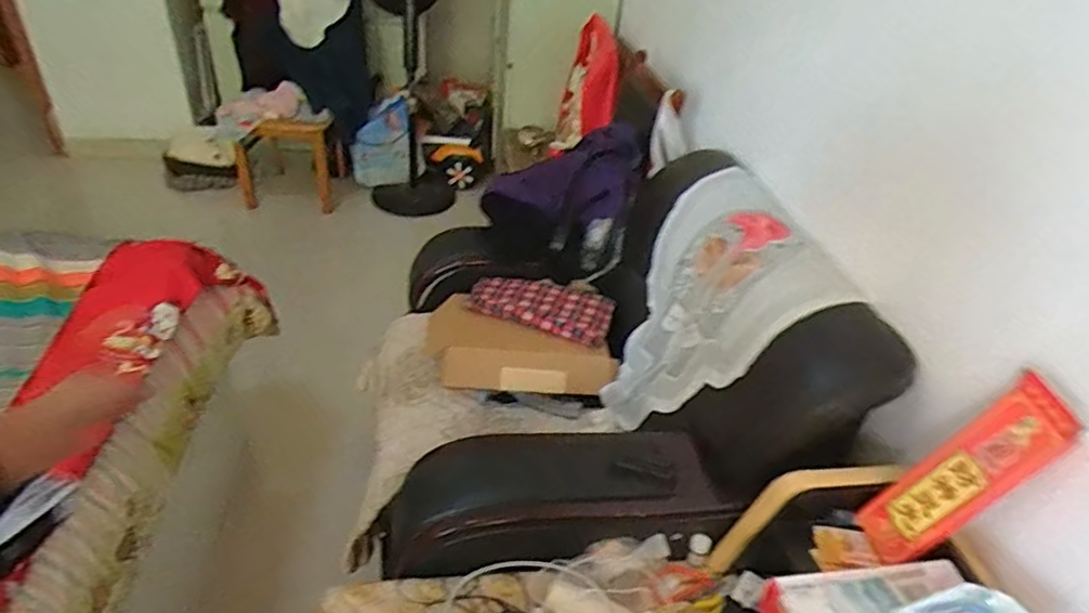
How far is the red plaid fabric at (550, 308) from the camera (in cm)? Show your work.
Opposite edges: (474, 284), (610, 325)
Physical size ≈ 32.9 cm
Apparent size = √((610 − 474)² + (325 − 284)²) = 142 px
Focal length ≈ 640 px
Distance from the camera = focal length × physical size ÷ apparent size = 640 × 32.9 ÷ 142 = 148.3 cm
